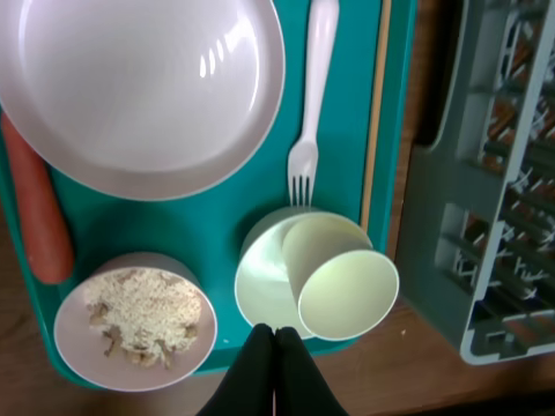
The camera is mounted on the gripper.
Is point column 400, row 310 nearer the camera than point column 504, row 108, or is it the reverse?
Closer: point column 504, row 108

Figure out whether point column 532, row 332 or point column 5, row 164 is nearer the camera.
That's point column 5, row 164.

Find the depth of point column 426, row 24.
About 11.7 in.

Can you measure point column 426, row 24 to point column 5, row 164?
Looks like 13.0 in.

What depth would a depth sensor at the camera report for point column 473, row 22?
Depth: 10.3 in.

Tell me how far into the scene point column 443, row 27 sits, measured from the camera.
About 11.9 in from the camera.

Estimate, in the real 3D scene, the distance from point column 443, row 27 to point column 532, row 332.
Estimated: 11.0 in.

